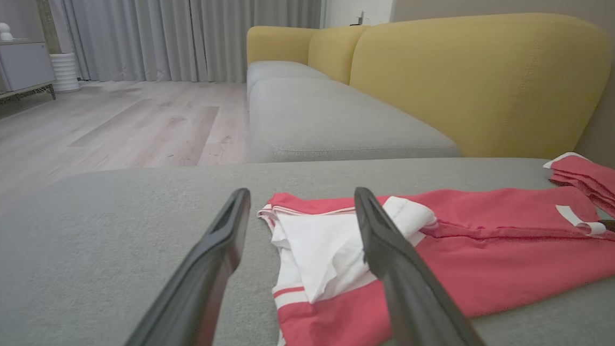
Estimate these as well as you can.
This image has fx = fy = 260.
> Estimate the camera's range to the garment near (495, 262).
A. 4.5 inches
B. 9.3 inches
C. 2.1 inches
B
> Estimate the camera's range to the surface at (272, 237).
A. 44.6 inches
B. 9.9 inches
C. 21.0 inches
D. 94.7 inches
B
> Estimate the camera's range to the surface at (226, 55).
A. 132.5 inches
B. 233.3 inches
A
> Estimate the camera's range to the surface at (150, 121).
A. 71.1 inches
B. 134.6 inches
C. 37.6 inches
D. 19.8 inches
A
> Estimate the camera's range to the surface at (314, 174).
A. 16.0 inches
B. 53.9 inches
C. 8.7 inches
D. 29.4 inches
A
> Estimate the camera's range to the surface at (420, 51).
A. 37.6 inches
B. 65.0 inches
A
